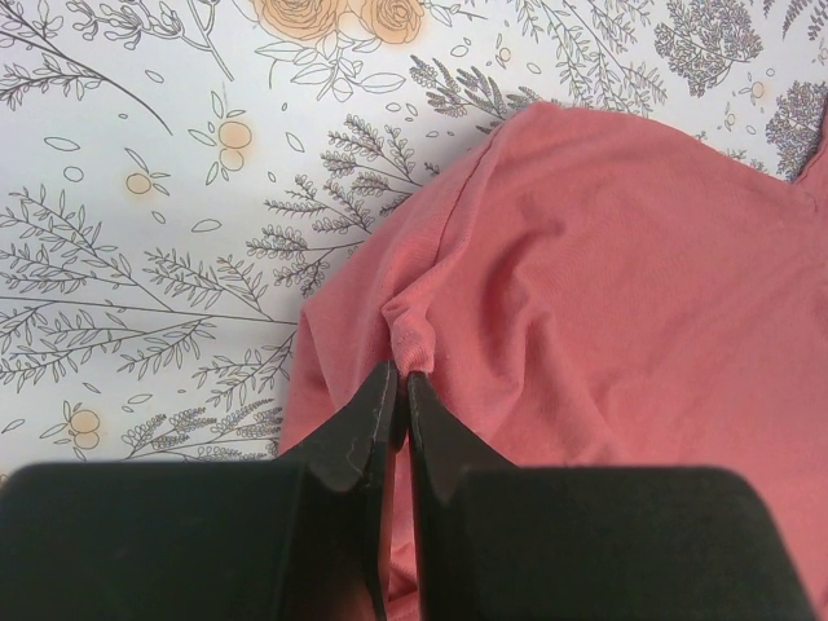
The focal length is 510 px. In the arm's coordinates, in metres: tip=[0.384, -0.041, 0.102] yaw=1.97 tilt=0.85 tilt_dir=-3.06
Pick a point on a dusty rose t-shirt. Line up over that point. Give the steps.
Dusty rose t-shirt: pixel (604, 290)
Where the gripper would land: (399, 376)
Offset right in the picture ≈ 0.139 m
Offset up in the picture ≈ 0.022 m
Picture right, in the arm's axes = (cos(yaw), sin(yaw)) = (cos(1.97), sin(1.97)) = (-0.389, 0.921)
Picture up, in the arm's axes = (-sin(yaw), cos(yaw)) = (-0.921, -0.389)
Move = offset right · picture right + offset up · picture up = 0.139 · (-0.389, 0.921) + 0.022 · (-0.921, -0.389) = (-0.074, 0.119) m
Target = tip + move = (0.384, -0.041) + (-0.074, 0.119) = (0.310, 0.078) m
Distance to move = √((-0.074)² + 0.119²) = 0.140 m
Lined up before moving (within 0.02 m)? 0.140 ≥ 0.02, so no
